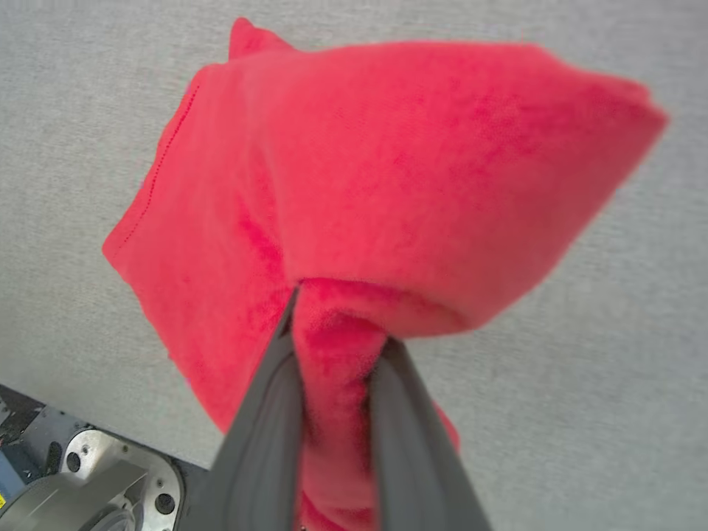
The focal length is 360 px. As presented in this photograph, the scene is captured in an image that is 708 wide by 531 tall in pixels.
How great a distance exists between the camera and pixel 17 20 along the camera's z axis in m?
0.24

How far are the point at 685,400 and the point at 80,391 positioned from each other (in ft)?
1.24

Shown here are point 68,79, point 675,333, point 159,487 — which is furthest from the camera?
point 159,487

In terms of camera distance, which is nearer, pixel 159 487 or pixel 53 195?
pixel 53 195

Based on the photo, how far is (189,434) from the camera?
23.6 centimetres

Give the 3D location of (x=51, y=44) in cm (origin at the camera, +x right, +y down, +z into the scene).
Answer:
(-21.4, -15.7, 23.2)

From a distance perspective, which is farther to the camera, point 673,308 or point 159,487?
point 159,487

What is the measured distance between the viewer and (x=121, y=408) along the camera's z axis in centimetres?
24.1

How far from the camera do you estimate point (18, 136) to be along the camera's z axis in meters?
0.23

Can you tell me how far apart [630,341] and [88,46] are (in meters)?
0.38

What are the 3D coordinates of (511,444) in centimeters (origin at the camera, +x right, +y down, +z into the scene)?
(8.8, 10.0, 20.7)

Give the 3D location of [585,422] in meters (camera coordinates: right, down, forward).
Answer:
(0.127, 0.086, 0.203)

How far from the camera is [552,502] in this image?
20.6cm

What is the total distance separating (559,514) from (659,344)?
0.359 ft

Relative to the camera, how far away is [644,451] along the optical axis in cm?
20.0

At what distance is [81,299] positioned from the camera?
0.760ft

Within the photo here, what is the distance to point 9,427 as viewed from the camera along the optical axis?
45.6 centimetres

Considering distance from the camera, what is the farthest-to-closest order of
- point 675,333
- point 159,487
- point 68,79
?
1. point 159,487
2. point 68,79
3. point 675,333

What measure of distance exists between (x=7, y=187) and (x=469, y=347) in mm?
328

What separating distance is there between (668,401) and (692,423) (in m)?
0.02

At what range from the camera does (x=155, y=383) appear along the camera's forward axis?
231 mm

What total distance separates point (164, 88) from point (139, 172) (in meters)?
0.06
